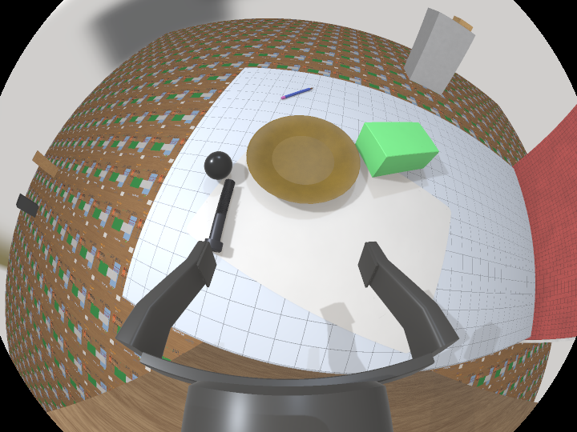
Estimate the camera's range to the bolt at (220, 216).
24.1 centimetres

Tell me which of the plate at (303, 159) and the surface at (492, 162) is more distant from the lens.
the surface at (492, 162)

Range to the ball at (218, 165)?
24.7 centimetres

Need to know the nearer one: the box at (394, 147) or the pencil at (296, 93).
the box

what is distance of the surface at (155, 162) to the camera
109.2 centimetres

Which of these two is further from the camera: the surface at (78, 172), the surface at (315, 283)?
the surface at (78, 172)

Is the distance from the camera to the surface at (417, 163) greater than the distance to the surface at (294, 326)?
yes

